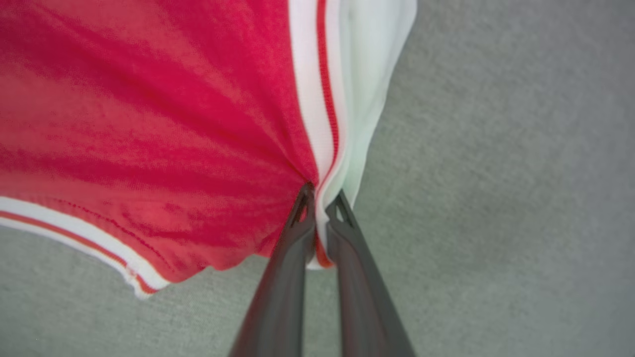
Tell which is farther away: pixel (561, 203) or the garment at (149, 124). Pixel (561, 203)
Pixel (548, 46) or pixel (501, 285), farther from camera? Pixel (501, 285)
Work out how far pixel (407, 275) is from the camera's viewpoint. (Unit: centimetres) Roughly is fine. About 13 cm
